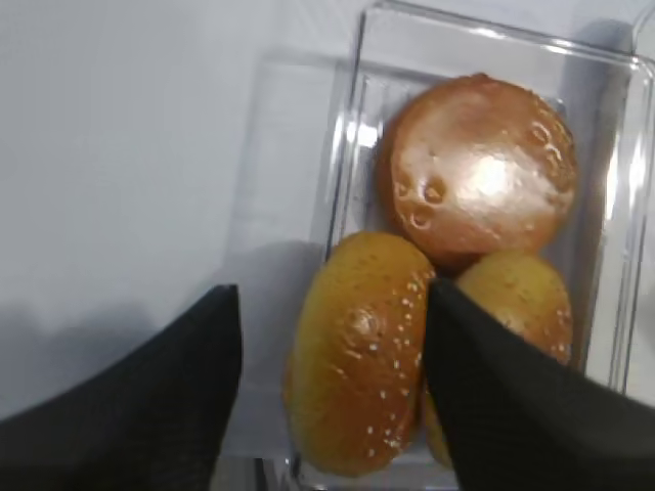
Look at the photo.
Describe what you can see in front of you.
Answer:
A clear plastic container sits on a pale surface, with shiny golden-brown items that look like bread inside it. Some are longer and speckled, while another is rounder and smoother. Two dark, blurry shapes come up from the bottom of the view.
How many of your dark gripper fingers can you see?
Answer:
Two fingers
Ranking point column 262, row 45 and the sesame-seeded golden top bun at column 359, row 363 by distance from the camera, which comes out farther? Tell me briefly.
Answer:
It's point column 262, row 45.
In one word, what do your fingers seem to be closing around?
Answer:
Bun
